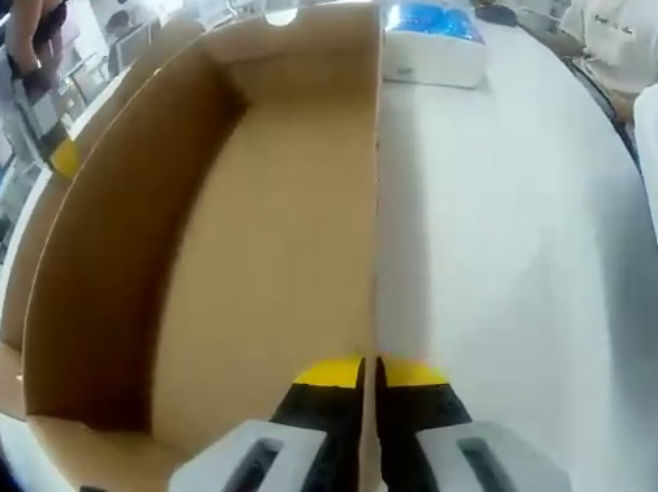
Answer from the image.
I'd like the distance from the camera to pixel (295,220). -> 17.0 centimeters
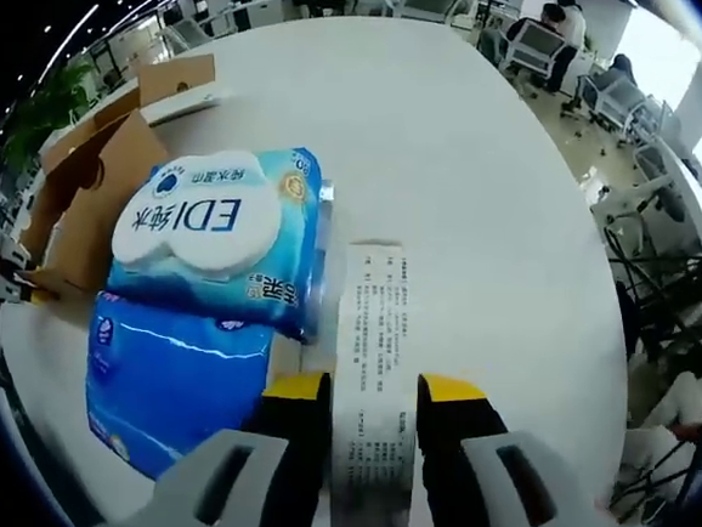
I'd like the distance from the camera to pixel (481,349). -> 14.0 centimeters
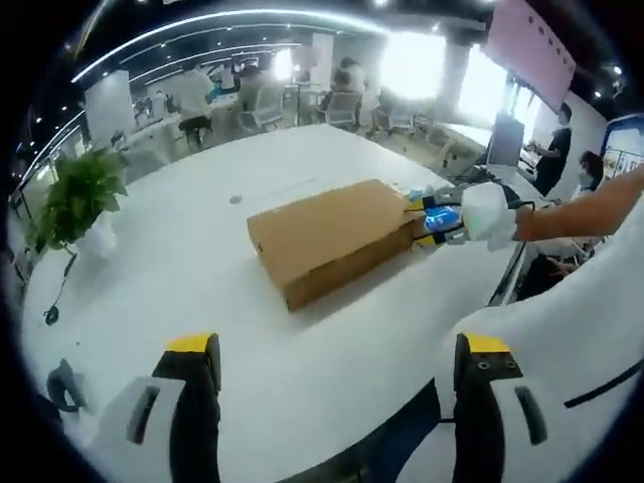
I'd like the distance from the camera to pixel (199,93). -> 162.6 centimeters
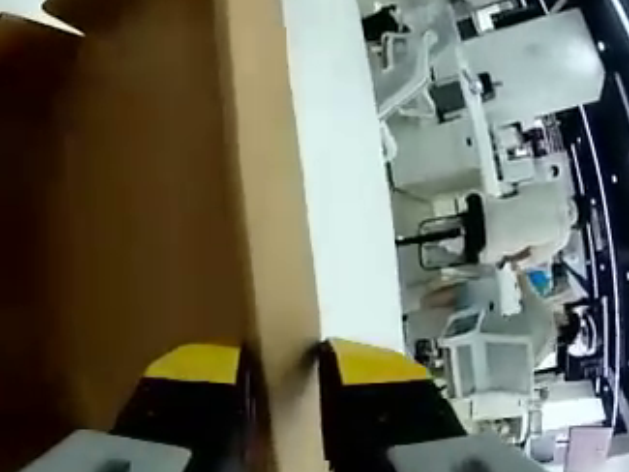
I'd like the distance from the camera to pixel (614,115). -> 392.7 centimeters
